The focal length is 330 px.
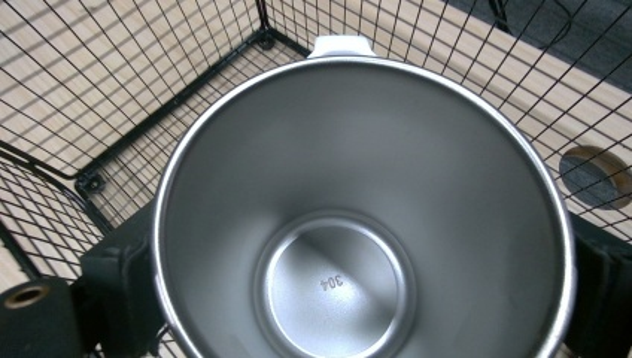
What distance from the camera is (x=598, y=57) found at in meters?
0.878

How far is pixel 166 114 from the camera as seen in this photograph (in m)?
0.260

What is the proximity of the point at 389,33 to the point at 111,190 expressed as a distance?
245 mm

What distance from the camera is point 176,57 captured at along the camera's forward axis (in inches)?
11.21

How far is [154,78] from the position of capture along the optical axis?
10.77 inches

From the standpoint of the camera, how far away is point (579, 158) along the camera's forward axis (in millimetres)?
231

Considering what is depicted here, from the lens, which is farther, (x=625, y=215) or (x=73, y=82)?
(x=73, y=82)

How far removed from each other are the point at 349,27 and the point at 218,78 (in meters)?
0.125

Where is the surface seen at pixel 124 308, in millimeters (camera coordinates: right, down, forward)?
(-35, 24, 59)

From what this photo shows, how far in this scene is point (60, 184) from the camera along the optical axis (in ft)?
0.737

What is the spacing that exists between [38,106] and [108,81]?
0.202 feet

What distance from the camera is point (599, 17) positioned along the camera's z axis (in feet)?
3.560

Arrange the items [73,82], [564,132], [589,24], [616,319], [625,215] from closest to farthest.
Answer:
[616,319] → [625,215] → [564,132] → [73,82] → [589,24]

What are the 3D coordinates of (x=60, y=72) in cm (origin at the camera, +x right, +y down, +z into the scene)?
(-22.6, -9.4, 28.4)

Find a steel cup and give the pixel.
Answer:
[365, 217]

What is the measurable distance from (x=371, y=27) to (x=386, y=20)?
0.017m

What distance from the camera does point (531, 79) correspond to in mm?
258

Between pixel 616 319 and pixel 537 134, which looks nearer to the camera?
pixel 616 319
